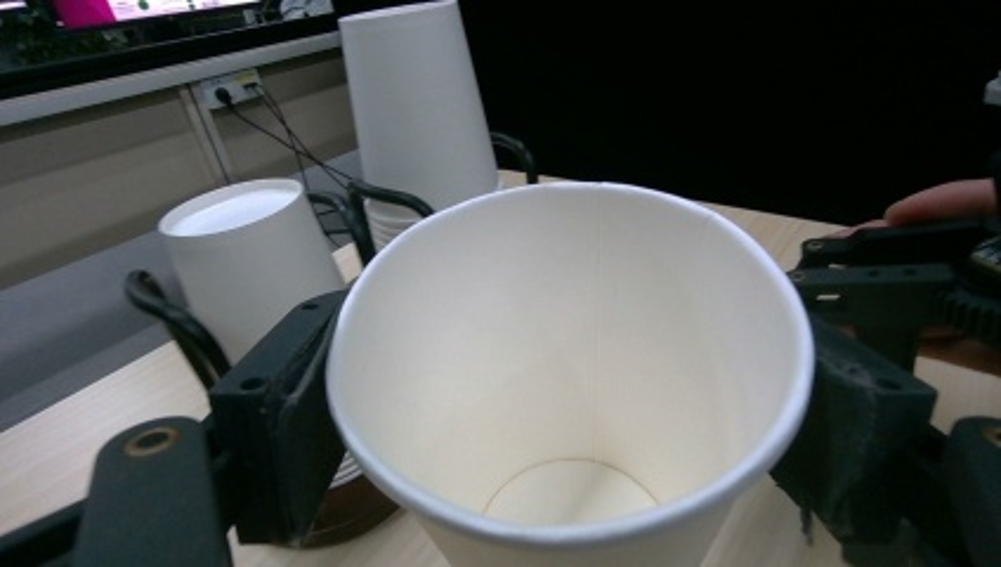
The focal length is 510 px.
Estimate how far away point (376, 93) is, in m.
0.224
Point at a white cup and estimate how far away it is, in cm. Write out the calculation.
Position in the image: (244, 239)
Edge pixels: (184, 294), (321, 229)
Size in the image = sqrt((321 - 184)^2 + (294 - 229)^2) = 152 px
Real size ≈ 5.6 cm
Distance = focal length * real size / size in the image = 510 * 5.6 / 152 = 18.8 cm
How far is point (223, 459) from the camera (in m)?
0.064
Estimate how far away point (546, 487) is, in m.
0.137
